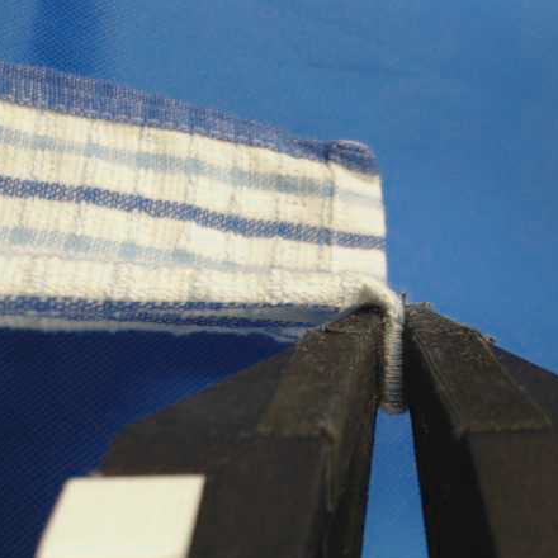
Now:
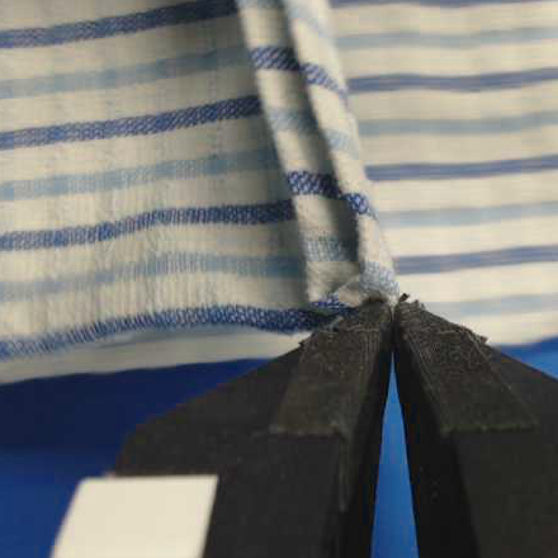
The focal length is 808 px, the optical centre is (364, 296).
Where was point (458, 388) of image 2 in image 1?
on the gripper
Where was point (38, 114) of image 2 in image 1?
out of view
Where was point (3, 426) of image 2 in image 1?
out of view
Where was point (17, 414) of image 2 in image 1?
out of view
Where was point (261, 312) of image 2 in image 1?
moved
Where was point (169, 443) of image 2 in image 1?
on the gripper
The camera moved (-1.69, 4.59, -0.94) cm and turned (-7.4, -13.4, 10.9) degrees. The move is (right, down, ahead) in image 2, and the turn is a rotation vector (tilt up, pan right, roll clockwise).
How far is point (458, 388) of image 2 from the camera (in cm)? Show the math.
Same point in image 1: it moves with the camera, so can't triangulate
Depth ≈ 9.9 cm
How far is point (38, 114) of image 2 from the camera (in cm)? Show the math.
Same point in image 1: out of view, so can't triangulate
Depth ≈ 21.3 cm
